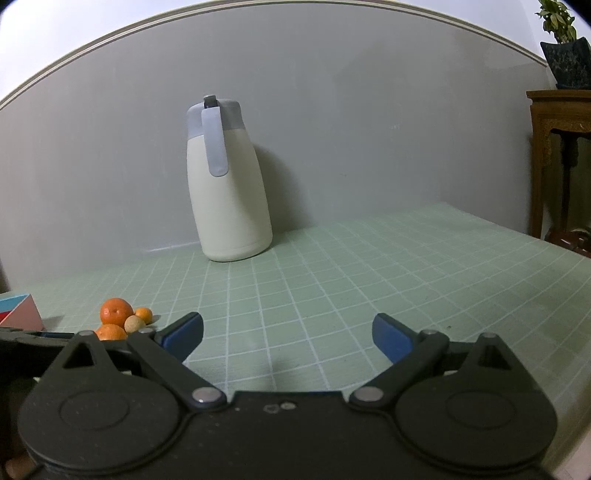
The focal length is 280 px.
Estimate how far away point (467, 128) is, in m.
0.585
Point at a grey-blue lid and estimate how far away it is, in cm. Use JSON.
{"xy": [228, 107], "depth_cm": 40.0}
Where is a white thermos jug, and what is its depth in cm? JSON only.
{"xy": [231, 209], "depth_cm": 43.2}
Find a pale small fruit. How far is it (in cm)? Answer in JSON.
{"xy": [134, 322], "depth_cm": 26.5}
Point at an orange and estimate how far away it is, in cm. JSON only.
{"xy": [115, 310], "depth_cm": 27.5}
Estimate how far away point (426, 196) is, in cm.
62.5
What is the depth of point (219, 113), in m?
0.360
